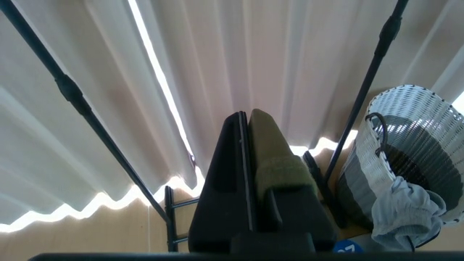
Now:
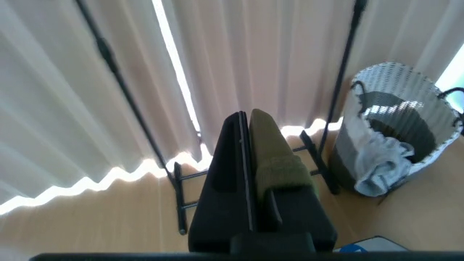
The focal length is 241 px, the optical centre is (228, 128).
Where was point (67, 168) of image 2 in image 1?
[43, 197]
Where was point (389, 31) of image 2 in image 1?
[409, 50]
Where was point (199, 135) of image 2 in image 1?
[192, 158]
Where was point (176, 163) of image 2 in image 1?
[168, 188]
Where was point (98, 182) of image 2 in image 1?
[80, 210]
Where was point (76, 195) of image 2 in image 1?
[56, 221]
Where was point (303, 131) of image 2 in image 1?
[307, 152]
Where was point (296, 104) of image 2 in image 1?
[301, 126]
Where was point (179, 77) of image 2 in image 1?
[169, 103]
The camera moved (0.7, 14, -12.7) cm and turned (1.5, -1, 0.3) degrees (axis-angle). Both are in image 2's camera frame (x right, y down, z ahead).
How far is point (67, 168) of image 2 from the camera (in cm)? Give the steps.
In image 1: (43, 197)
Lens distortion: small
With the camera's turn undone = (43, 197) rotated by (-1.5, 1, -0.3) degrees = (49, 204)
Shift in y = 204 - 168 = 36 px
Pixels from centre = 204 - 128 = 76 px
Depth = (focal length * move down - pixels from centre * move ahead) / shift = (241 * 14 - 76 * (-12.7)) / 36 = (3374 - (-965.2)) / 36 = 4339.2 / 36 = 120.5 cm
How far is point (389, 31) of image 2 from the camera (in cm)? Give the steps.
In image 1: (409, 50)
Lens distortion: small
With the camera's turn undone = (409, 50) rotated by (-1.5, 1, -0.3) degrees = (414, 55)
Shift in x = 414 - 389 = 25 px
Pixels from centre = 414 - 228 = 186 px
Depth = (focal length * move right - pixels from centre * move ahead) / shift = (241 * 0.7 - 186 * (-12.7)) / 25 = (168.7 - (-2362.2)) / 25 = 2530.9 / 25 = 101.2 cm
